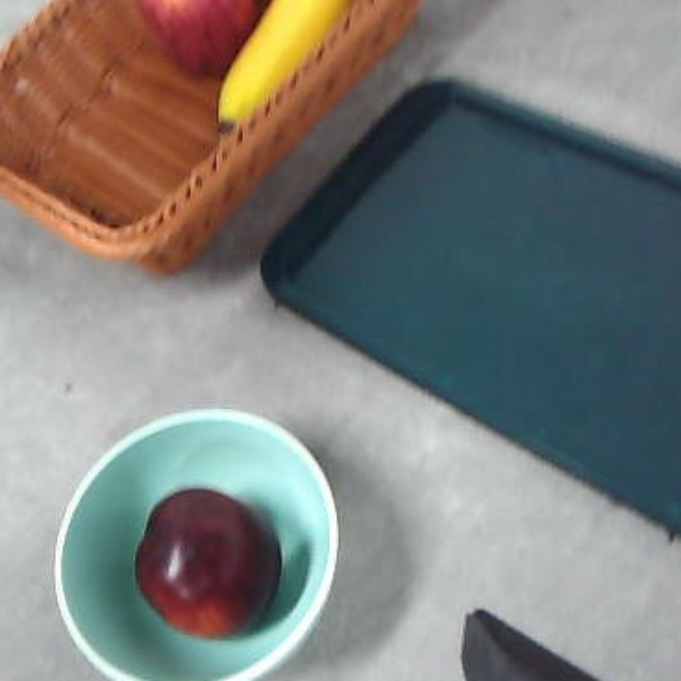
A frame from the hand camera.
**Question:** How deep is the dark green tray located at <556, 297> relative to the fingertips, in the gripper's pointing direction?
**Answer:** 292 mm

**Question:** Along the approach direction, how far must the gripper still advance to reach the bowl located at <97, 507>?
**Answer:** 238 mm

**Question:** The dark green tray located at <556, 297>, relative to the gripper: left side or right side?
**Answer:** right

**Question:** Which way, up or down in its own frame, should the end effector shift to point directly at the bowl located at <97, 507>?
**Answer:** down

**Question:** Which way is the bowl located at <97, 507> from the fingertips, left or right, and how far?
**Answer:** left by 56 mm

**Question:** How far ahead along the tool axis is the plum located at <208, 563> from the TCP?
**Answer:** 191 mm

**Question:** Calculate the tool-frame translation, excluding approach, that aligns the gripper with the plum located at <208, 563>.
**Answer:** left by 5 mm; down by 96 mm

